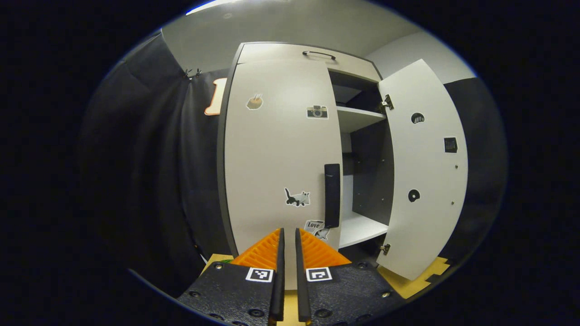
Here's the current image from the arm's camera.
please estimate depth for the handle at (332,195)
Options: 11.3 inches | 3.1 inches | 5.9 inches | 1.6 inches

11.3 inches

please estimate depth for point (369,222)
Options: 140.8 inches | 36.9 inches | 18.9 inches | 72.1 inches

18.9 inches

please estimate depth for point (275,120)
Options: 12.3 inches | 7.4 inches | 20.4 inches | 4.5 inches

12.3 inches

please estimate depth for point (361,222)
Options: 9.7 inches | 20.0 inches

20.0 inches

